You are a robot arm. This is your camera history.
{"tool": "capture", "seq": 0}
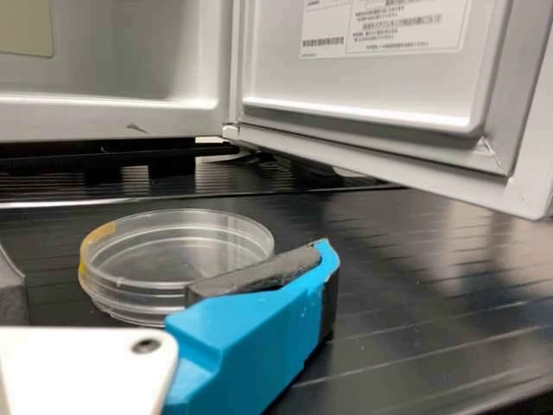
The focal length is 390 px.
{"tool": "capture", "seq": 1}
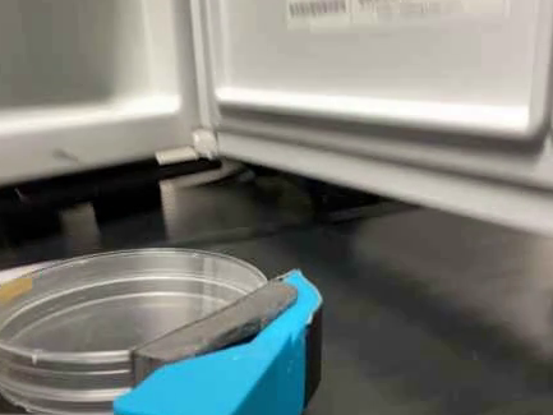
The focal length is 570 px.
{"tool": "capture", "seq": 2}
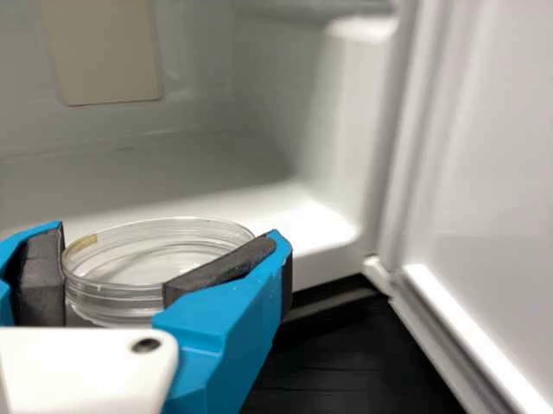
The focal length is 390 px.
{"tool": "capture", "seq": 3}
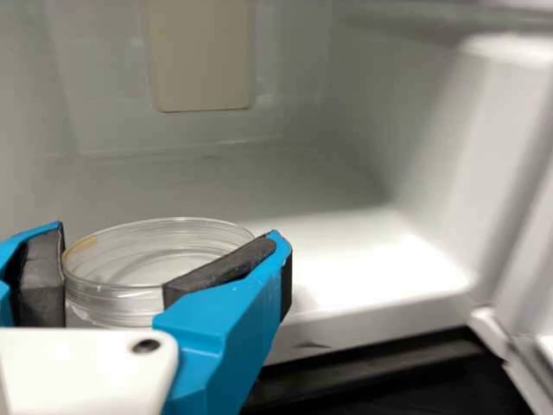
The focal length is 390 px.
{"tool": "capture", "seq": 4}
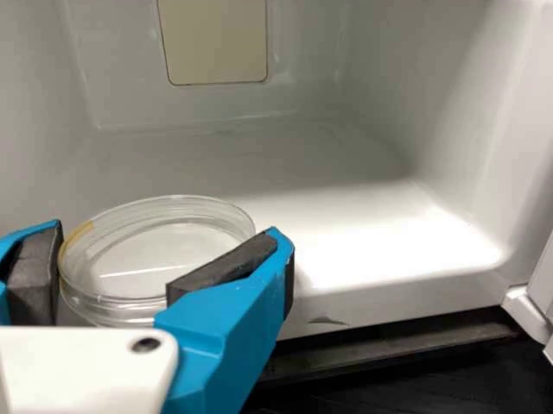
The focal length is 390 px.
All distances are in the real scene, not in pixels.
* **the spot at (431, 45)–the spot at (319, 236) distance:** 6.6 in
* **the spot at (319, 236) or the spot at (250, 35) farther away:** the spot at (250, 35)
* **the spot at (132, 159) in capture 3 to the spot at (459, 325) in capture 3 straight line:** 14.6 in
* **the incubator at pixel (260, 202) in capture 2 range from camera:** 14.5 in
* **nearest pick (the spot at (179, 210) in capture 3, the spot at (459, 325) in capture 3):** the spot at (459, 325) in capture 3
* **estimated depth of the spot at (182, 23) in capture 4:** 15.3 in
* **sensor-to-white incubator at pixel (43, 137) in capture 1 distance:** 15.9 in
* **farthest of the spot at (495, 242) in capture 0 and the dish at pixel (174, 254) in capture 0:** the spot at (495, 242) in capture 0
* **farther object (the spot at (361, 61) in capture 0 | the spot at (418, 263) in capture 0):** the spot at (361, 61) in capture 0
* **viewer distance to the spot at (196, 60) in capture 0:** 19.4 in
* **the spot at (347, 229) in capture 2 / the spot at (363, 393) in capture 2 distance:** 4.6 in
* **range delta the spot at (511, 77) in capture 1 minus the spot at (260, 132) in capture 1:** -6.9 in
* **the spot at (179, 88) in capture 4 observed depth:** 16.7 in
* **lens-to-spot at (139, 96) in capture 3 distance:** 16.6 in
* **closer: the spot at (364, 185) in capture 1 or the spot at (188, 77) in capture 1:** the spot at (364, 185) in capture 1
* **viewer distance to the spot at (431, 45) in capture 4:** 11.6 in
